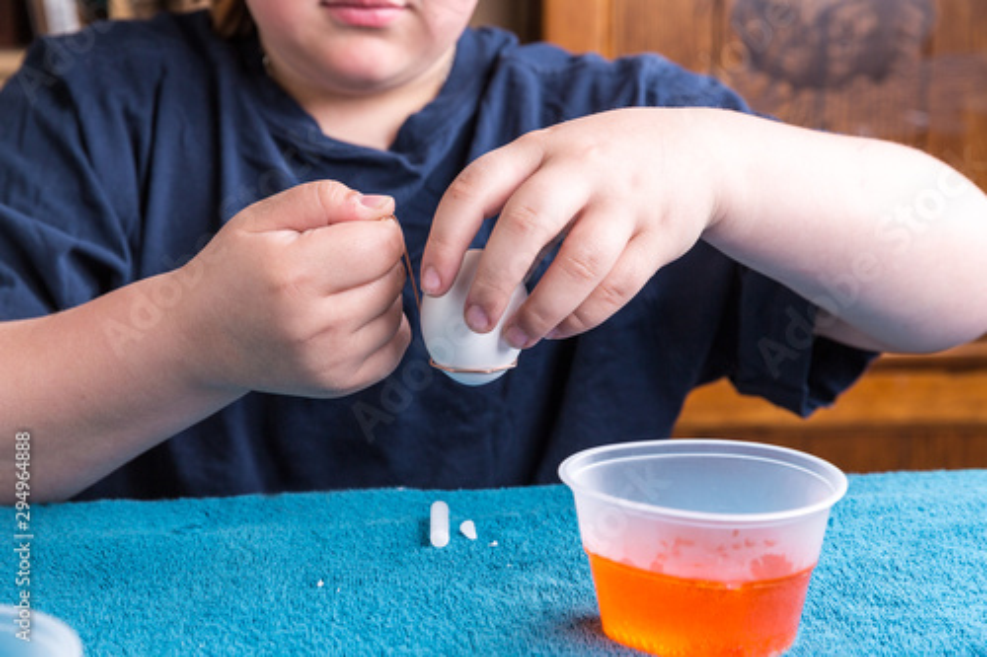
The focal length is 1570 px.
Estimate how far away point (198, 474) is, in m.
0.89
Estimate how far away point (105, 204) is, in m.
0.84
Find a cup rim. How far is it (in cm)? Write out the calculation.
Position in the image: (729, 450)
Endpoints: (559, 468), (847, 484)
Size in the image = √((847 - 559)² + (484 - 468)²) = 288 px
Actual size ≈ 10.7 cm
Distance = focal length · actual size / size in the image = 1570 · 10.7 / 288 = 58.3 cm
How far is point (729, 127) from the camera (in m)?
0.70
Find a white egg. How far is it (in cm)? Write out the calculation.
Position in the image: (460, 336)
Endpoints: (466, 251), (478, 383)
Size in the image = √((478 - 466)² + (383 - 251)²) = 133 px
Actual size ≈ 5.4 cm
Distance = focal length · actual size / size in the image = 1570 · 5.4 / 133 = 63.7 cm
